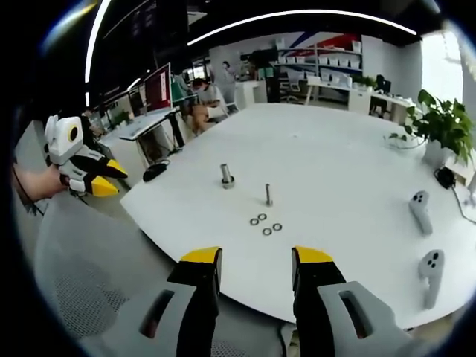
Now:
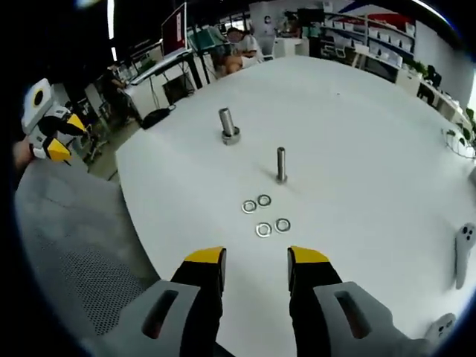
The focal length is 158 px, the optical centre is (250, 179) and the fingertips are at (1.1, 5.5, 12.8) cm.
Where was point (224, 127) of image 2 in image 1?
[223, 177]
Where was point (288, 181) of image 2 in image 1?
[274, 203]
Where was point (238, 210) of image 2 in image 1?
[247, 225]
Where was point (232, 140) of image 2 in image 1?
[230, 185]
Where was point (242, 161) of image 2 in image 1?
[241, 197]
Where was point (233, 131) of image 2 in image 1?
[230, 179]
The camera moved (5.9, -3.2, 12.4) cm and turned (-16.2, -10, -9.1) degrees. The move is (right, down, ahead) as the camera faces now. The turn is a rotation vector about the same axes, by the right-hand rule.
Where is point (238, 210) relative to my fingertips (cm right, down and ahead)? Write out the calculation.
Same point in image 1: (247, 225)
Lens distortion: small
Without the rotation = (247, 225) rotated by (16.2, 10, 9.1) degrees = (271, 181)
Shift in x = 271 - 238 = 33 px
Pixels from centre = 271 - 250 = 21 px
Depth = (focal length * move right - pixels from centre * move ahead) / shift = (158 * 5.9 - 21 * 12.4) / 33 = (932.2 - 260.4) / 33 = 671.8 / 33 = 20.4 cm
Right of the camera = (x - centre x) * depth / focal length = (238 - 250) * 20.4 / 158 = -1.5 cm
Down from the camera = (y - centre y) * depth / focal length = (210 - 179) * 20.4 / 158 = 4.0 cm
Offset = (right, down, depth) - fingertips = (-1.5, 4.0, 20.4) - (1.1, 5.5, 12.8) = (-2.6, -1.5, 7.6) cm
Between the fingers? no
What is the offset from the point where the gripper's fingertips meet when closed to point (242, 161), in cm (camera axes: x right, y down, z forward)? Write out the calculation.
Same point in image 1: (241, 197)
Lens distortion: small
Without the rotation = (241, 197) rotated by (16.2, 10, 9.1) degrees = (270, 153)
Shift in x = 270 - 242 = 28 px
Pixels from centre = 270 - 250 = 20 px
Depth = (focal length * move right - pixels from centre * move ahead) / shift = (158 * 5.9 - 20 * 12.4) / 28 = (932.2 - 248) / 28 = 684.2 / 28 = 24.4 cm
Right of the camera ≈ -1.1 cm
Down from the camera ≈ -2.7 cm
Offset = (right, down, depth) - fingertips = (-1.1, -2.7, 24.4) - (1.1, 5.5, 12.8) = (-2.2, -8.2, 11.6) cm
Between the fingers? no
